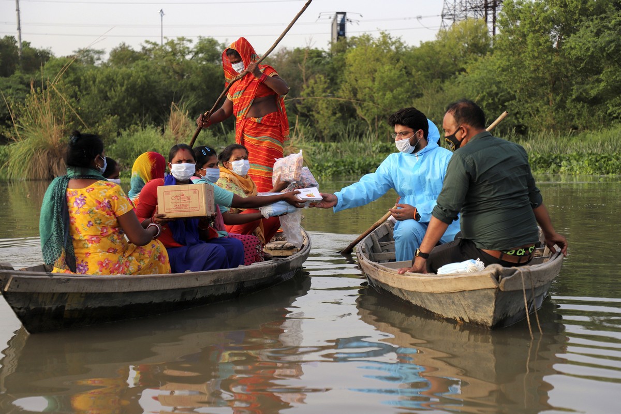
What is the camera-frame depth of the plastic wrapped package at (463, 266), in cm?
393.2
